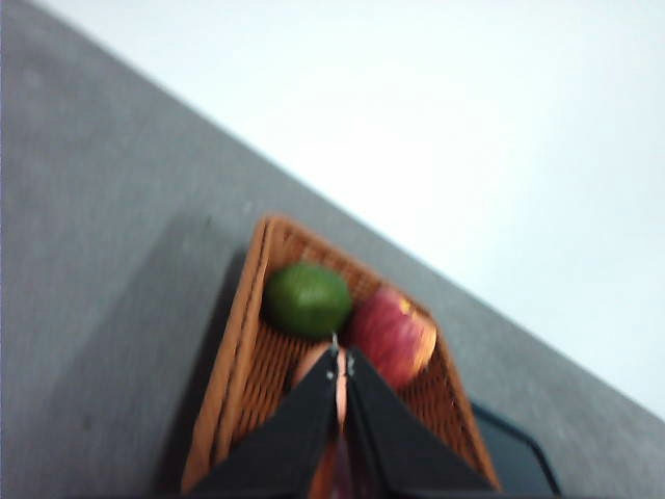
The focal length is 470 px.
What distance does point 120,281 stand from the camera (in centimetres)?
32.5

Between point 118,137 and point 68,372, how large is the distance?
1.013 feet

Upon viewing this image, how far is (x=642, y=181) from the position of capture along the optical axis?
30.03 inches

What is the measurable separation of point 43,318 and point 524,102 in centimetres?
66.4

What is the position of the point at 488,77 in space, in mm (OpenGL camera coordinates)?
(205, 247, -682)

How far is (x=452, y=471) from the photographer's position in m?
0.073

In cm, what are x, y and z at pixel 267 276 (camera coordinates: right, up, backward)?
(-6.4, -2.2, -38.5)

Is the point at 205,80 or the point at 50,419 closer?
the point at 50,419

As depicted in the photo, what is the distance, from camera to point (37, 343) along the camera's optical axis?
25.1cm

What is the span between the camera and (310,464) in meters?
0.076

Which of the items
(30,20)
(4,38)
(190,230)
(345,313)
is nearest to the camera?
(345,313)

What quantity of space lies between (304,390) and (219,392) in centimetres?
12.8

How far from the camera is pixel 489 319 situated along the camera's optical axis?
0.798 meters

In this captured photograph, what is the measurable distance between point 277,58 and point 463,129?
292mm

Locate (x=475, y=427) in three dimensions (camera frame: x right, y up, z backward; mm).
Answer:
(93, -129, -342)

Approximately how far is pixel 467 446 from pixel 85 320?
25.8cm

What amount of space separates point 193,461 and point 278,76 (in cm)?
59.4

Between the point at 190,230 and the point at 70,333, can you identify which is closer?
the point at 70,333

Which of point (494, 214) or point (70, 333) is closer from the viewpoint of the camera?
point (70, 333)

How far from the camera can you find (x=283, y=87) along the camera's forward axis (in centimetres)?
68.3

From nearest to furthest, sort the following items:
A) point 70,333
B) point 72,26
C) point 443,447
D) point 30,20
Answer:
point 443,447
point 70,333
point 30,20
point 72,26

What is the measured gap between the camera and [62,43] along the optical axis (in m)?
0.582

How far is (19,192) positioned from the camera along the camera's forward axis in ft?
1.085
